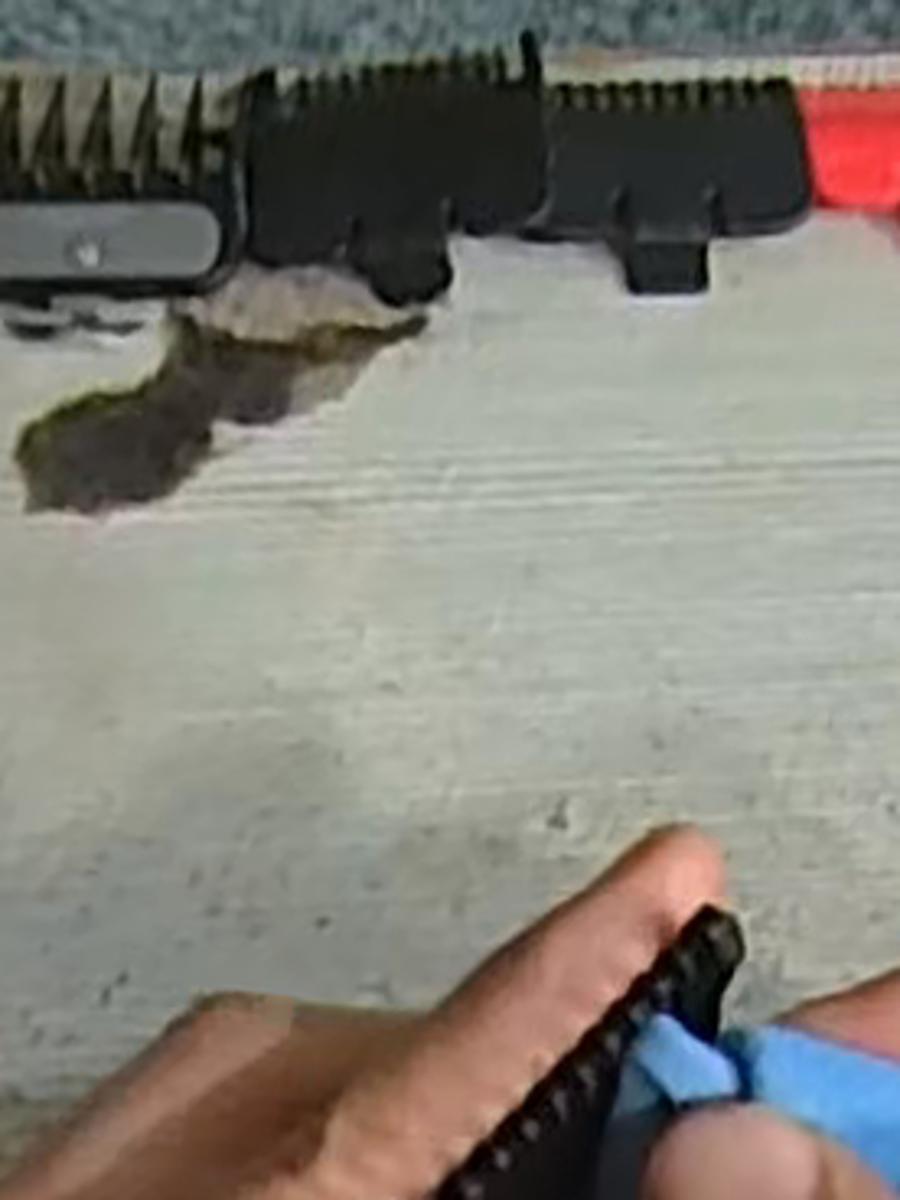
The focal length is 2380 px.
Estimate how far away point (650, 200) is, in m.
0.379
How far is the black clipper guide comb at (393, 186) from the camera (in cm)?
37.6
